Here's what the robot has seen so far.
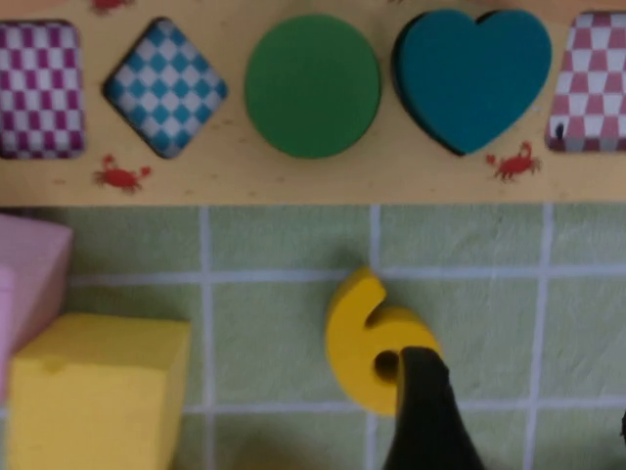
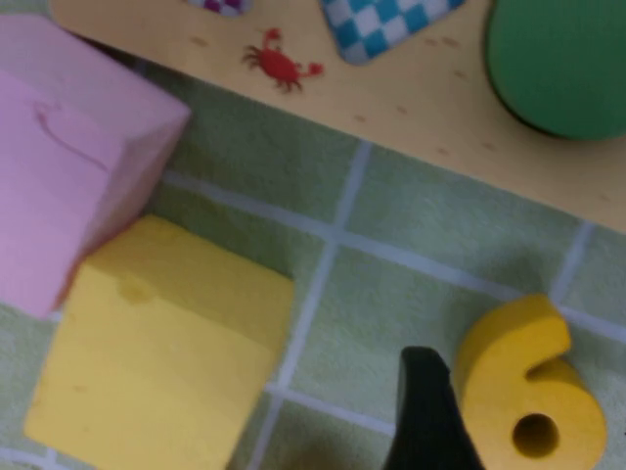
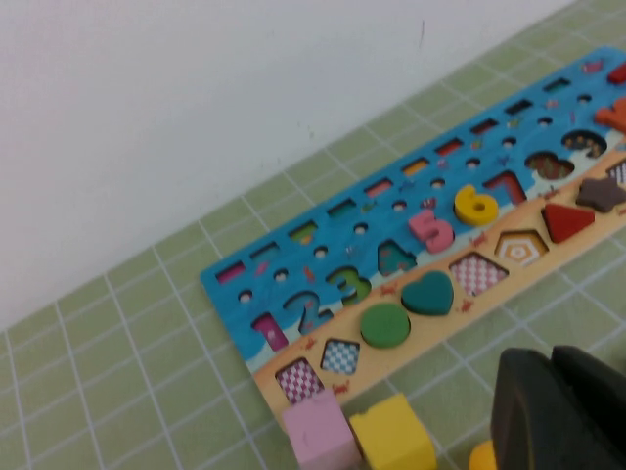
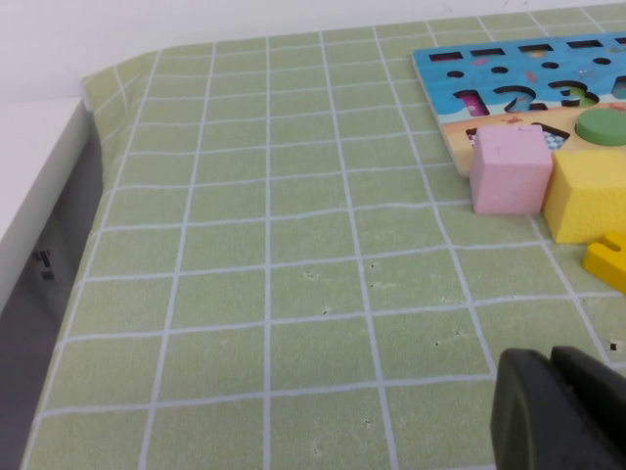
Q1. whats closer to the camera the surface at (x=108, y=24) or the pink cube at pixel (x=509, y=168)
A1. pink cube at pixel (x=509, y=168)

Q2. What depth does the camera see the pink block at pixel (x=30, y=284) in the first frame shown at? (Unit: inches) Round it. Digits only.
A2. 6

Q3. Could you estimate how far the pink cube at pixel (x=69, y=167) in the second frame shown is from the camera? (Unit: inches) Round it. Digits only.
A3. 4

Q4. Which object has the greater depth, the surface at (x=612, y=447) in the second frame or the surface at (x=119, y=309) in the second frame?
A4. surface at (x=612, y=447) in the second frame

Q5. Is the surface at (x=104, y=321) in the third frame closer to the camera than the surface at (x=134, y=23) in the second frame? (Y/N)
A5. N.

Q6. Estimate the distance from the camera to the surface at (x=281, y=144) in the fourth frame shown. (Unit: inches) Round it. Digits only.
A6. 17

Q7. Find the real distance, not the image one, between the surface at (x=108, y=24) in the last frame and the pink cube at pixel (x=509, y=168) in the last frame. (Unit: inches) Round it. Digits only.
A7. 17

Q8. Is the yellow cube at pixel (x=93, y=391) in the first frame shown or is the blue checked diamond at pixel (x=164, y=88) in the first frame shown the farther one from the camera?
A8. blue checked diamond

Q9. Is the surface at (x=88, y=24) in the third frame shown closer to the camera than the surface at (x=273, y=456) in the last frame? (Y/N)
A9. N.

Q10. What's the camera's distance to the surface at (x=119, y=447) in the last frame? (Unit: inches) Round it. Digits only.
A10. 10

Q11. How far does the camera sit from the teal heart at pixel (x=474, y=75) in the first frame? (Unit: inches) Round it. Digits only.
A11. 6

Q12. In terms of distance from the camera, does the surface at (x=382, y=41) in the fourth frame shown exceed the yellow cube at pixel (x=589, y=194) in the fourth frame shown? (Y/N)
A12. Y.

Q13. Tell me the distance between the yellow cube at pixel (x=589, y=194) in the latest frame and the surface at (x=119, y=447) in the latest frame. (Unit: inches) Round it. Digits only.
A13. 10

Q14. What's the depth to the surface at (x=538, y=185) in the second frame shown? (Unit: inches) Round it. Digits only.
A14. 5

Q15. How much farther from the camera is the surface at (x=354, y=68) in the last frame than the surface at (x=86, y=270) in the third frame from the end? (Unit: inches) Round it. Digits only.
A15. 16

